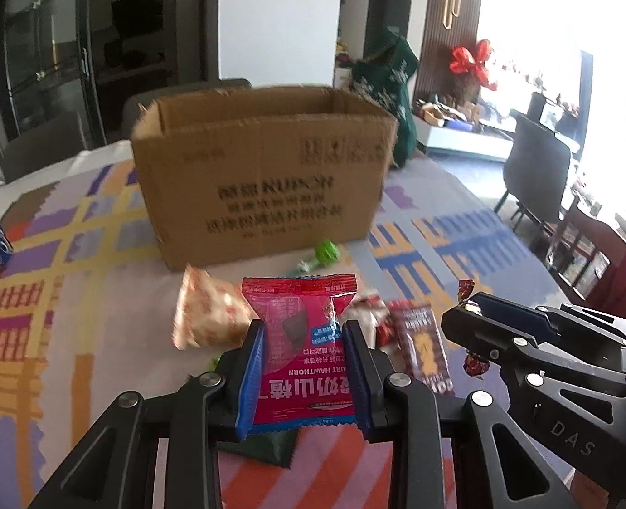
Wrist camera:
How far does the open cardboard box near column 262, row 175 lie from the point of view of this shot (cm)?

It's 22.4 cm away.

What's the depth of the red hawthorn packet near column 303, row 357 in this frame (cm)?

Around 10.2 cm.

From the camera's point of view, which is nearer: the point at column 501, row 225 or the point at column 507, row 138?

The point at column 501, row 225 is the nearer one.

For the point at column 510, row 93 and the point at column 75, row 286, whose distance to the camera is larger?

Probably the point at column 510, row 93.

